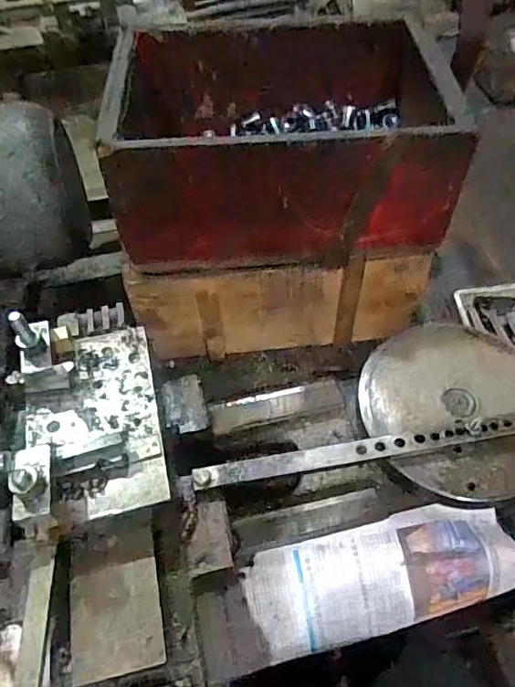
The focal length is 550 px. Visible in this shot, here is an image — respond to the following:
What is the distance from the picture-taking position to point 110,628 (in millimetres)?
408

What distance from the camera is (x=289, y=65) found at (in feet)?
2.164

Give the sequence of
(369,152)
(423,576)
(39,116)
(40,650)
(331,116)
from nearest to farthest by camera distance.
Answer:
1. (40,650)
2. (369,152)
3. (423,576)
4. (39,116)
5. (331,116)

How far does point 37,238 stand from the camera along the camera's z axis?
0.609 meters

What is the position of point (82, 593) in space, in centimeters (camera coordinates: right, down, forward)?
(-13.6, 19.5, 42.5)

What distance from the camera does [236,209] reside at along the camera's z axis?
0.554m

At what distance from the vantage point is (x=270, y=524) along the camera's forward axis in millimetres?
484

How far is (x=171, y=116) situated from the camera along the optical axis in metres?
0.705

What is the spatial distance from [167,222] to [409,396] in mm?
301

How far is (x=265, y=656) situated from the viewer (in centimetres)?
53.0

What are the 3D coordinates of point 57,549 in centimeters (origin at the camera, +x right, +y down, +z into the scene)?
(-15.7, 16.2, 42.9)

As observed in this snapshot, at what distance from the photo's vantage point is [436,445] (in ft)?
1.626

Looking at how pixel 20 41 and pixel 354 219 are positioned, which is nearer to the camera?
pixel 354 219

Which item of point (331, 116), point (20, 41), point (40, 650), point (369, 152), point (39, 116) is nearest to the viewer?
point (40, 650)

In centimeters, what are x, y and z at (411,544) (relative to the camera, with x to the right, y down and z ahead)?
(15.6, 20.3, 55.2)

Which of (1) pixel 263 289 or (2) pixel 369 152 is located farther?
(1) pixel 263 289

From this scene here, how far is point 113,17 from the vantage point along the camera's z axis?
1.027 meters

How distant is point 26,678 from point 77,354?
0.842 feet

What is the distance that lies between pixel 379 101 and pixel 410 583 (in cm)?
56.4

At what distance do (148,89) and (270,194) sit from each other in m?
0.264

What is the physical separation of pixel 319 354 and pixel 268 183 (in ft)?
0.916

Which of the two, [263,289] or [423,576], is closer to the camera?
[423,576]

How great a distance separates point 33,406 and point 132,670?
22.5 cm
